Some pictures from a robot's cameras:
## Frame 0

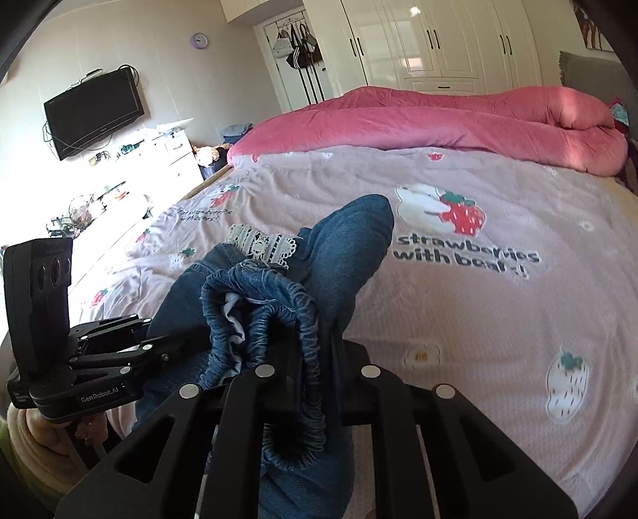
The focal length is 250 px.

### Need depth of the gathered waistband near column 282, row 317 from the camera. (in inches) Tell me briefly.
Roughly 4.1 in from the viewpoint.

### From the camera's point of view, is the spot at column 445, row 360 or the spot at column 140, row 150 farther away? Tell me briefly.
The spot at column 140, row 150, it's more distant.

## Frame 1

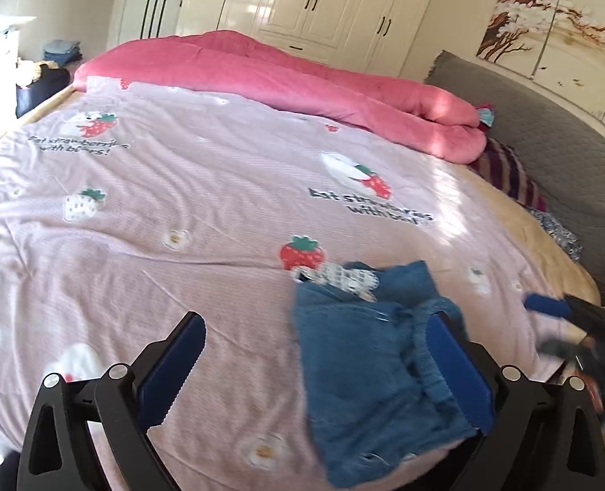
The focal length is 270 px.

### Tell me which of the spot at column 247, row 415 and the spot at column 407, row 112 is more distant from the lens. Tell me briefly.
The spot at column 407, row 112 is further.

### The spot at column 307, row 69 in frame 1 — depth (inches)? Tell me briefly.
46.1 in from the camera.

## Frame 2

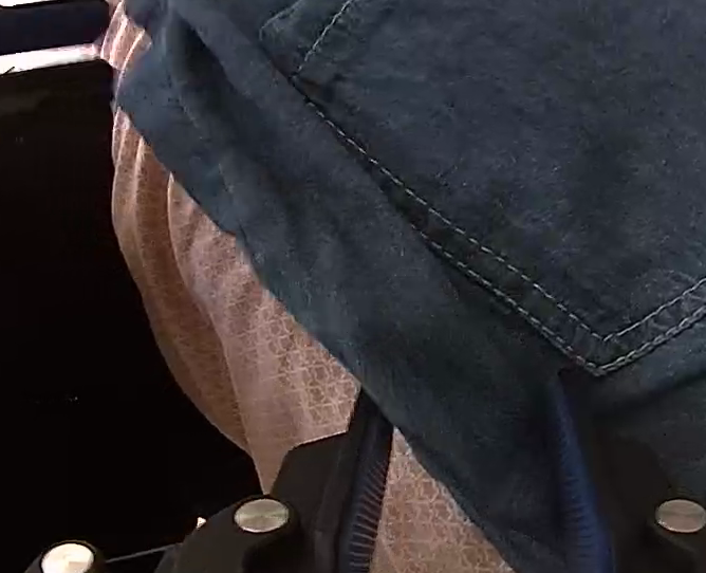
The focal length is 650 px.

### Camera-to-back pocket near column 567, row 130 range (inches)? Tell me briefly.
Roughly 4.6 in.

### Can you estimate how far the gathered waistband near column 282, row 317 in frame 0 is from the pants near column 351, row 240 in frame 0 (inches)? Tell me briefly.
Just about 2.4 in.

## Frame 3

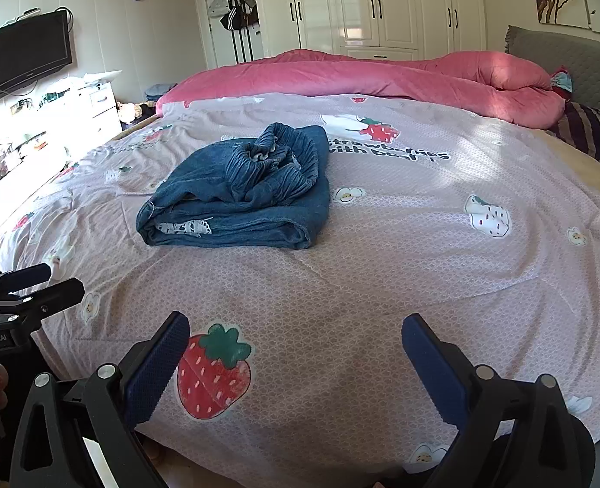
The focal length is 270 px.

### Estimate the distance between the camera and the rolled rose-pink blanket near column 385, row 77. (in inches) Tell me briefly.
24.6 in, roughly.

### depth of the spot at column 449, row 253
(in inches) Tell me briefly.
Looks like 7.3 in.

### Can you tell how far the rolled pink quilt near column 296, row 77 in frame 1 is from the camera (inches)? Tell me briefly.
27.1 in from the camera.

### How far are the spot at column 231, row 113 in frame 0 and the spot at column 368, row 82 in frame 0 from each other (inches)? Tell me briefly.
Just about 59.9 in.

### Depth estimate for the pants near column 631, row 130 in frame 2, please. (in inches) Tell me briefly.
I'd say 4.5 in.

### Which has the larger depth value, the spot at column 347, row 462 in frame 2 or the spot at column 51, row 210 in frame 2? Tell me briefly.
The spot at column 51, row 210 in frame 2 is deeper.

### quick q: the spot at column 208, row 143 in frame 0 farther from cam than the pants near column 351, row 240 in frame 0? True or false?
True.

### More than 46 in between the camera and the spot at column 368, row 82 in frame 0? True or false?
True.

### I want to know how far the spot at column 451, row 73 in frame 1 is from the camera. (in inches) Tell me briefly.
62.7 in, roughly.

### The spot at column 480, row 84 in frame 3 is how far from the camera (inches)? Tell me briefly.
The depth is 23.8 in.

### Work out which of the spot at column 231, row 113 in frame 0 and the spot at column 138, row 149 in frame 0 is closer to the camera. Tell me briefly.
I'd say the spot at column 138, row 149 in frame 0.

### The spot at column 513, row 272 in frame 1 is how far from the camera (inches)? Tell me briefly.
Its depth is about 17.5 in.

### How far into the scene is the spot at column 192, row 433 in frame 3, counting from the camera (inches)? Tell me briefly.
It's roughly 4.8 in from the lens.

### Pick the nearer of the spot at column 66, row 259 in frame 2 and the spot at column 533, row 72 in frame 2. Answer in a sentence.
Pretty sure it's the spot at column 533, row 72 in frame 2.

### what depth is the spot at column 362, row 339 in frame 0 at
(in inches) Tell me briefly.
Somewhere near 8.8 in.

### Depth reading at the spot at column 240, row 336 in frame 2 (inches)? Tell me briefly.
7.4 in, roughly.

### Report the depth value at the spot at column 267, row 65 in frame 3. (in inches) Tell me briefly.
Roughly 30.6 in.

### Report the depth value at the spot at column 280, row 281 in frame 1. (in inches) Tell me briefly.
11.6 in, roughly.

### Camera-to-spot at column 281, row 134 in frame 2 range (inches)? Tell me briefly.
Looks like 4.9 in.

